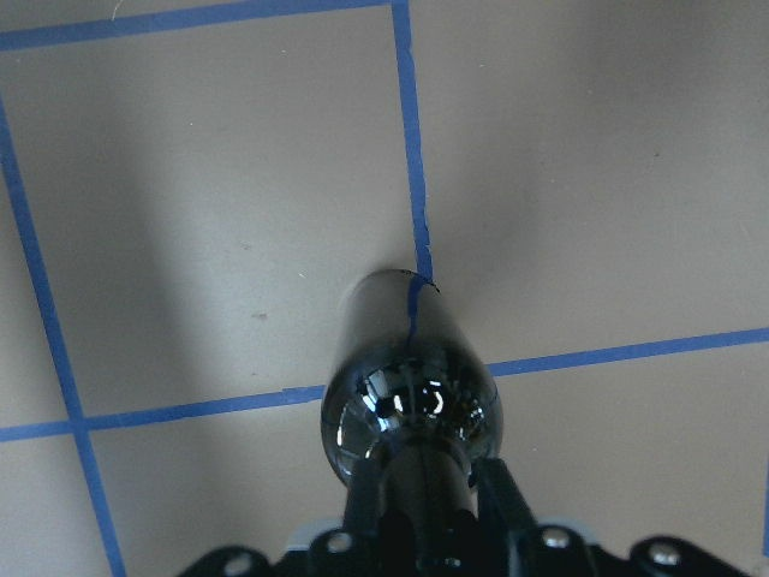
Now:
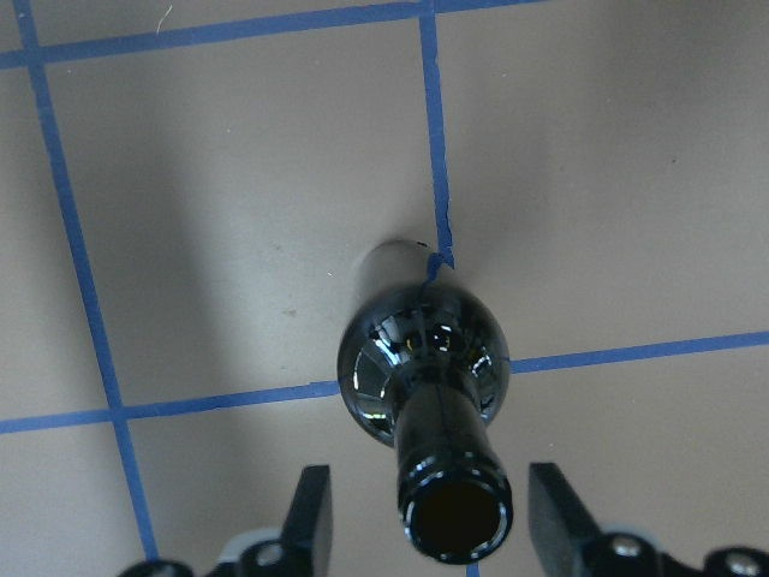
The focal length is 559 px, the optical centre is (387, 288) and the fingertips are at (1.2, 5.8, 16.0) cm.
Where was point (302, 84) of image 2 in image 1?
[269, 76]
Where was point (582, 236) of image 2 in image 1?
[567, 235]
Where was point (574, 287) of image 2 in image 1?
[561, 288]
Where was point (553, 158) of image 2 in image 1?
[536, 153]
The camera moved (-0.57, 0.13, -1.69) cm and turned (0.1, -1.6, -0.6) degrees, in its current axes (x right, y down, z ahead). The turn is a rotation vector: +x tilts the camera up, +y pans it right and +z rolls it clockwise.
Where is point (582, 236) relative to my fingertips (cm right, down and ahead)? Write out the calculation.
In image 1: (567, 235)
Lens distortion: small
Corrected for the turn = (567, 235) rotated by (-0.1, 1.6, 0.6) degrees = (585, 237)
Shift in x = 585 - 582 = 3 px, too small to triangulate
Estimated depth ≈ 37.1 cm
Right of the camera = (x - centre x) · depth / focal length = (582 - 387) · 37.1 / 559 = 12.9 cm
Down from the camera = (y - centre y) · depth / focal length = (236 - 288) · 37.1 / 559 = -3.5 cm
Offset = (right, down, depth) - fingertips = (12.9, -3.5, 37.1) - (1.2, 5.8, 16.0) = (11.7, -9.3, 21.1) cm
Between the fingers? no
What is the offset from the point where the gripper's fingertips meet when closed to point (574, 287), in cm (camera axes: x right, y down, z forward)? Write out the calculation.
In image 1: (561, 288)
Lens distortion: small
Corrected for the turn = (561, 288) rotated by (-0.1, 1.6, 0.6) degrees = (578, 291)
Shift in x = 578 - 574 = 4 px, too small to triangulate
Estimated depth ≈ 37.9 cm
Right of the camera = (x - centre x) · depth / focal length = (574 - 387) · 37.9 / 559 = 12.7 cm
Down from the camera = (y - centre y) · depth / focal length = (287 - 288) · 37.9 / 559 = -0.1 cm
Offset = (right, down, depth) - fingertips = (12.7, -0.1, 37.9) - (1.2, 5.8, 16.0) = (11.5, -5.9, 21.9) cm
Between the fingers? no
